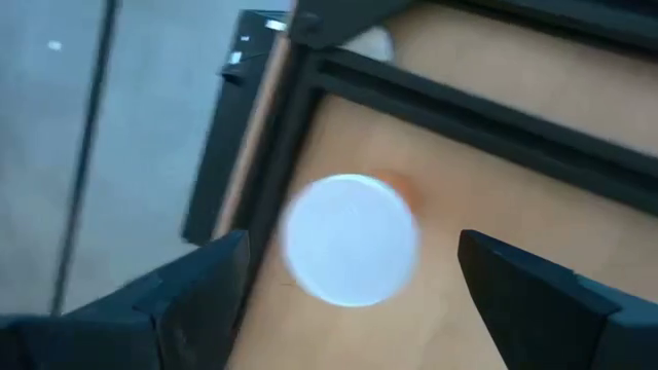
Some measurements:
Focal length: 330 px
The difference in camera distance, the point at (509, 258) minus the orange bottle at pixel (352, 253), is -25 mm.
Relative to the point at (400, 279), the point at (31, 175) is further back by 1302 mm.
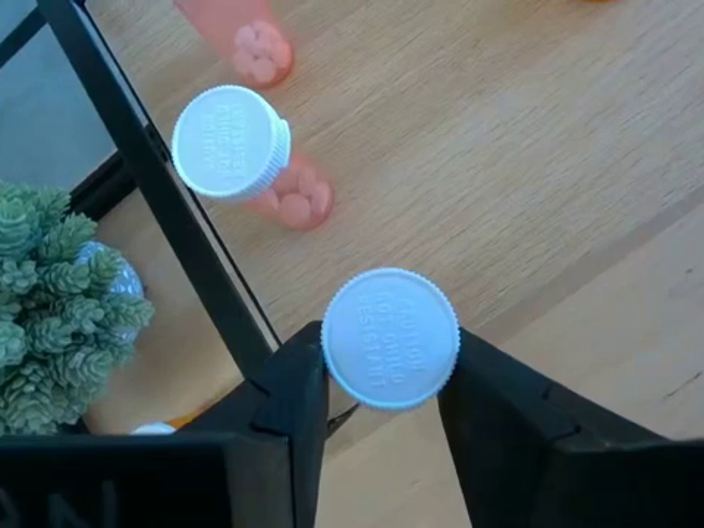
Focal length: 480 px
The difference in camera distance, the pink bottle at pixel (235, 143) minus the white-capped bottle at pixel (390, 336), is 20 mm.
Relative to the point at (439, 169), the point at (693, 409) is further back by 104 mm.
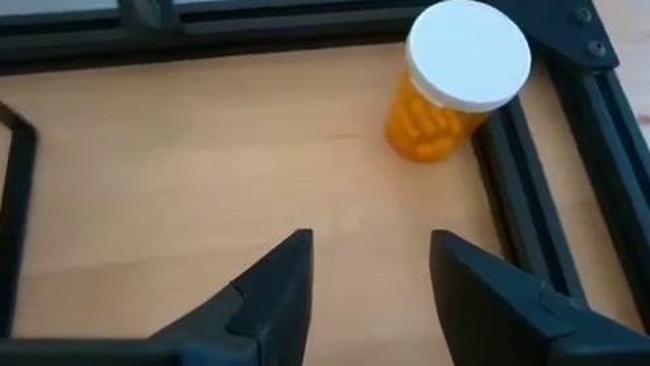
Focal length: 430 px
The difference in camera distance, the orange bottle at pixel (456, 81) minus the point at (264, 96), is -68 mm.
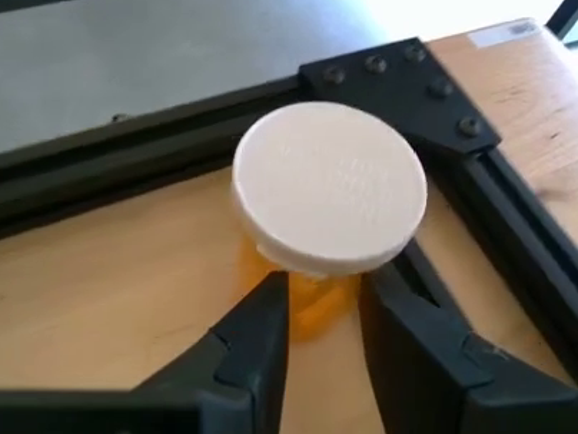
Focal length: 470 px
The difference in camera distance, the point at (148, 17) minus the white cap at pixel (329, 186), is 1181 mm.
